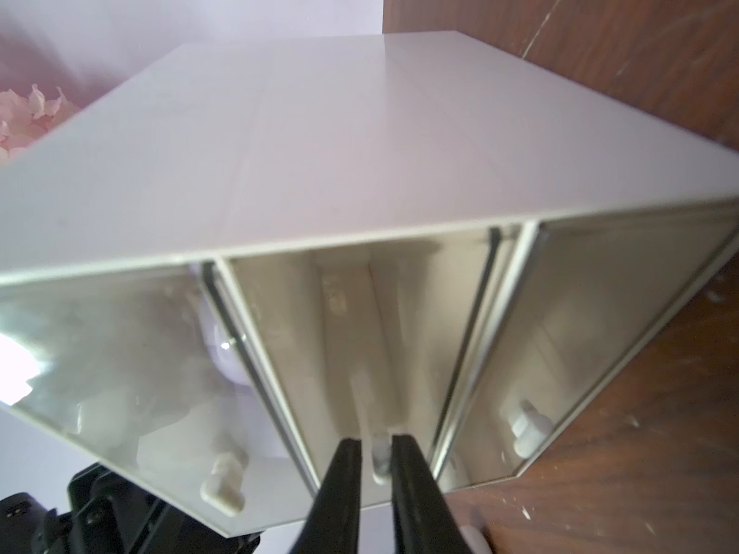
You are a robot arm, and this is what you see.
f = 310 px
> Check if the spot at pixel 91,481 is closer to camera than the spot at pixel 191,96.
nope
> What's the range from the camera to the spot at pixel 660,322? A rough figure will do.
About 8 cm.
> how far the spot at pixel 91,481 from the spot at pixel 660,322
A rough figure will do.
Approximately 24 cm.
